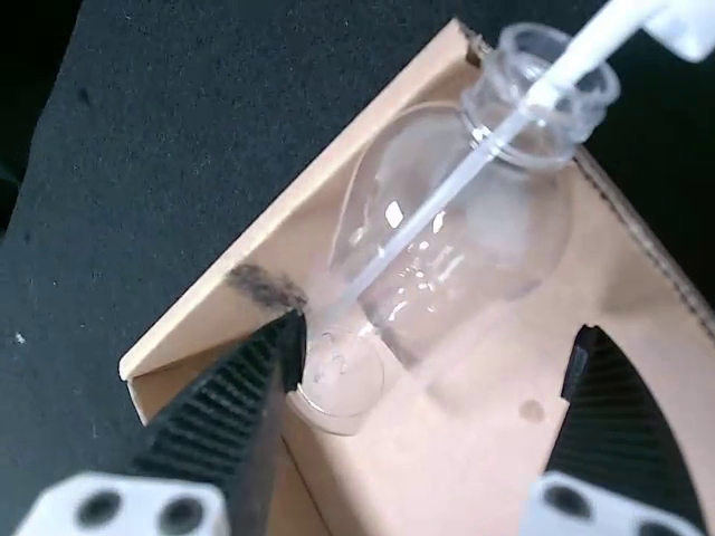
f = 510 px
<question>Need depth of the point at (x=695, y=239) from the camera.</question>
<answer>about 119 millimetres</answer>
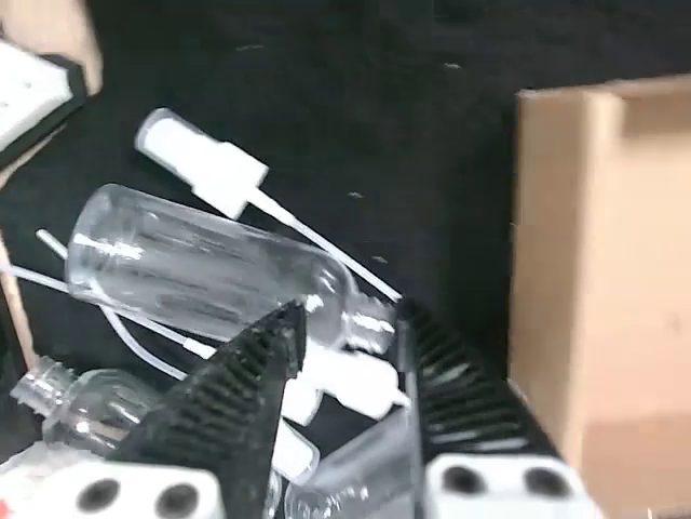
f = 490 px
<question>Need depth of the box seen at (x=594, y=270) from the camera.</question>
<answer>about 146 millimetres</answer>
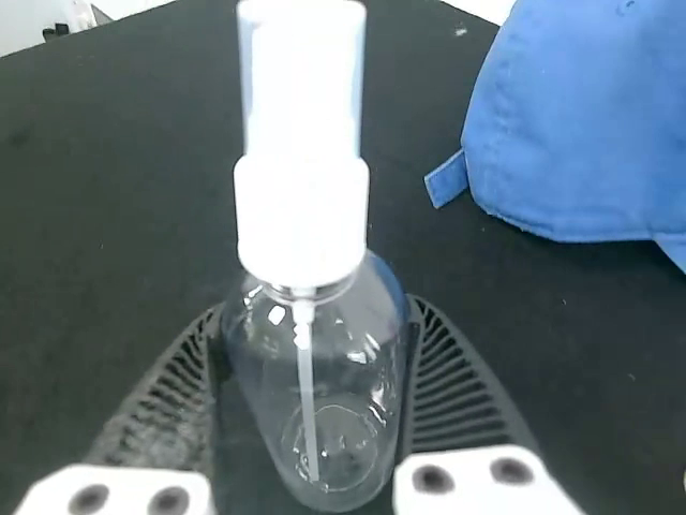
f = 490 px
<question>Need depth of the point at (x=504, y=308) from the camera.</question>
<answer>about 203 millimetres</answer>
